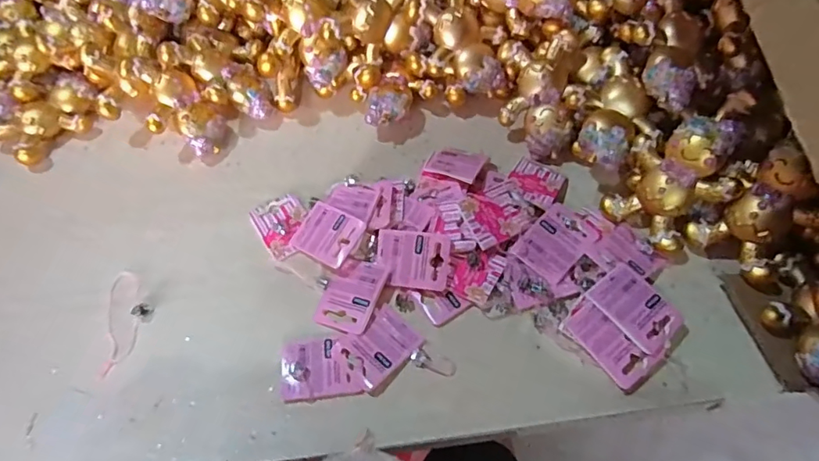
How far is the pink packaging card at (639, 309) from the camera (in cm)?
39.4
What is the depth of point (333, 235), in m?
0.439
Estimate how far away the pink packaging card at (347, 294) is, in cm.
41.2
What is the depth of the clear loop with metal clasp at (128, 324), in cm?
41.8
